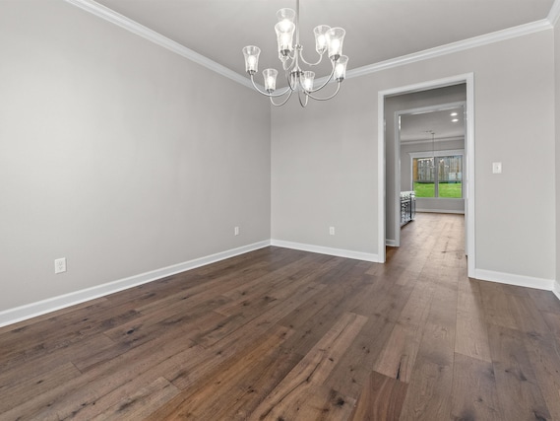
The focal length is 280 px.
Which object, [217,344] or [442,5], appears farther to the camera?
[442,5]

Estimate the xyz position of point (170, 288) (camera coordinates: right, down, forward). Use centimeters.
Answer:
(-111, 79, 281)

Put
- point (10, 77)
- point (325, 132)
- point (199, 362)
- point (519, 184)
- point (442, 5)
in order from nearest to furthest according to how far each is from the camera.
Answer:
point (199, 362), point (10, 77), point (442, 5), point (519, 184), point (325, 132)

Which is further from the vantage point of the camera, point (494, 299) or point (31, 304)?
point (494, 299)

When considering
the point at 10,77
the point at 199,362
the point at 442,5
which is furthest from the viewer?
the point at 442,5

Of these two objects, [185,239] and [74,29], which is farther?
[185,239]

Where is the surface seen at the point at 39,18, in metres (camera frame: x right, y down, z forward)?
(-1.88, -1.50, 2.12)

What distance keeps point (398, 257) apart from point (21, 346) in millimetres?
4072

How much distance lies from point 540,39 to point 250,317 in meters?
3.81

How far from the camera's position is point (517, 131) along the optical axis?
9.80 feet

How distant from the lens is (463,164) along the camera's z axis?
10.2m

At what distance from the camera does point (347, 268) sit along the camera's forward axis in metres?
3.55

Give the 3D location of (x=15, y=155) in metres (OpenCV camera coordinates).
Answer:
(-1.97, -0.41, 2.02)

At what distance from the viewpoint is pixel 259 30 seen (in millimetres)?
2841

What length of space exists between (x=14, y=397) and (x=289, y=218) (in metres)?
3.71

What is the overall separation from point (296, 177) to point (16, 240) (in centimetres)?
345

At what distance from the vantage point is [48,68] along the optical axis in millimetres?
2176

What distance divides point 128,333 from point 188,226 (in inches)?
63.8

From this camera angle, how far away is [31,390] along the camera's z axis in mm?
1377

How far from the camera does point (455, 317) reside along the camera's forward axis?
7.40ft

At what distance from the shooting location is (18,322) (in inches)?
80.7

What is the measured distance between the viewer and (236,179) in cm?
410

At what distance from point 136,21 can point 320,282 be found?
10.5 ft
